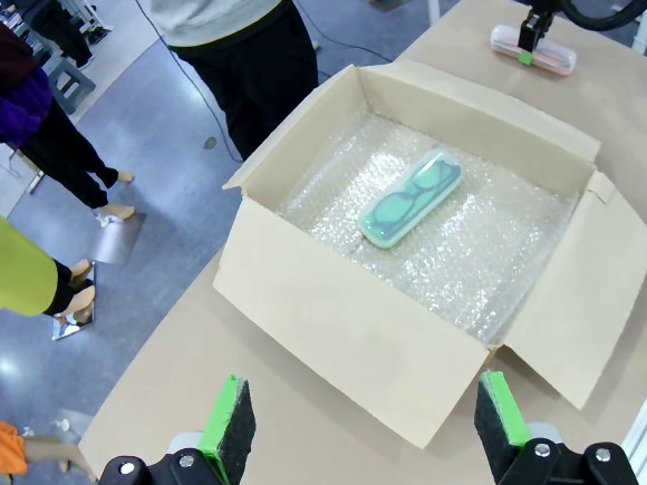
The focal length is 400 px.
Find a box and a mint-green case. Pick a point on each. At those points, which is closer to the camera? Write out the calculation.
Box: pixel (359, 347), depth ≈ 41.4 cm
Mint-green case: pixel (412, 200), depth ≈ 51.7 cm
Depths: 41.4 < 51.7
Closer: box
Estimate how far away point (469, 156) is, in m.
0.549
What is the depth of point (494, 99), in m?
0.506
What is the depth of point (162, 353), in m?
0.535
